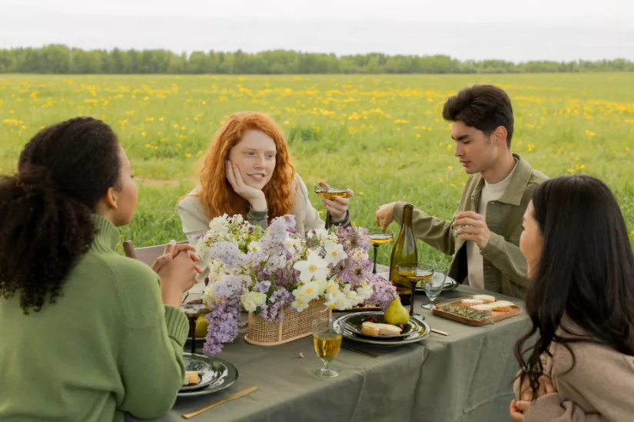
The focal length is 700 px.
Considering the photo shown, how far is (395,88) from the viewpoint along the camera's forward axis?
1583cm

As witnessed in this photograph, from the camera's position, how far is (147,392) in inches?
68.2

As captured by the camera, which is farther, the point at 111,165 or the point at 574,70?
the point at 574,70

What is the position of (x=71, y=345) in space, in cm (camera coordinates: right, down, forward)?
(-59, 32, 169)

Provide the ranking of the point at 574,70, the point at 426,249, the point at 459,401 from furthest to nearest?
the point at 574,70 → the point at 426,249 → the point at 459,401

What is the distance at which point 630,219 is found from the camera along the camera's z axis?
25.0 ft

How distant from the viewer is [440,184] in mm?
8641

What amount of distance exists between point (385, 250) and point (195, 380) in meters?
4.46

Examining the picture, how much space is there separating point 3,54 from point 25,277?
8914mm

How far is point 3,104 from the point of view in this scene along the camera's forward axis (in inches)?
385

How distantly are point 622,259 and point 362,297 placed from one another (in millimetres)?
844

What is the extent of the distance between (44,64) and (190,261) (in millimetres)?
9306

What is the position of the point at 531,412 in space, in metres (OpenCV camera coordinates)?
(0.61, 0.57, 2.00)

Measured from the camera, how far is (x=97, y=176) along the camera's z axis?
5.83ft

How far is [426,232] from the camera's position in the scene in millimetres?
3861

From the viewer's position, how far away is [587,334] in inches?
73.7

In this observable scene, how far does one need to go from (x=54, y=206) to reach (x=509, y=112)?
2.52m

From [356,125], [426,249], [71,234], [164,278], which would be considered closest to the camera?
[71,234]

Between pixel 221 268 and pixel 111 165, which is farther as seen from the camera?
pixel 221 268

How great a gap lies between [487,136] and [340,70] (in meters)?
12.0

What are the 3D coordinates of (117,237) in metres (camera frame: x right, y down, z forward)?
(-0.54, 0.07, 1.90)

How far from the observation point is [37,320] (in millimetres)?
1701
